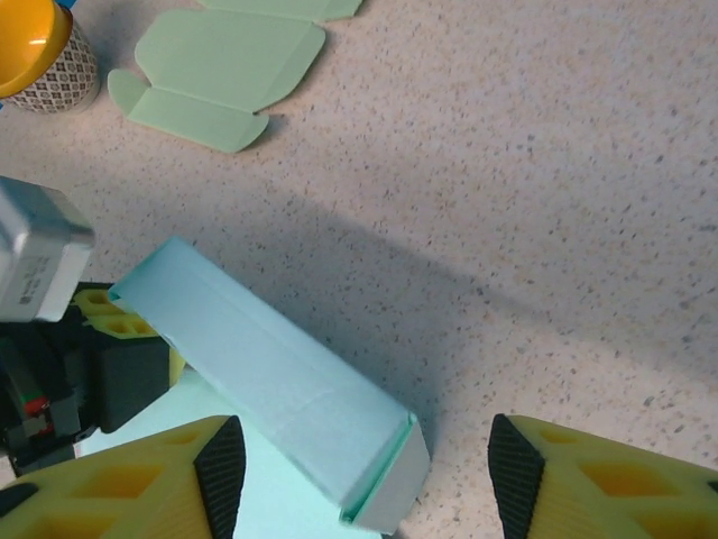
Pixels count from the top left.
distance camera to the surface at [567, 412] = 8.7 inches
the surface at [86, 137] distance from viewpoint = 17.6 inches
depth at the surface at [356, 421] = 6.1 inches
Distance (the surface at [230, 364], the surface at [204, 429]) = 3.9 inches
range the surface at [86, 137] to the surface at [356, 421] = 17.6 inches
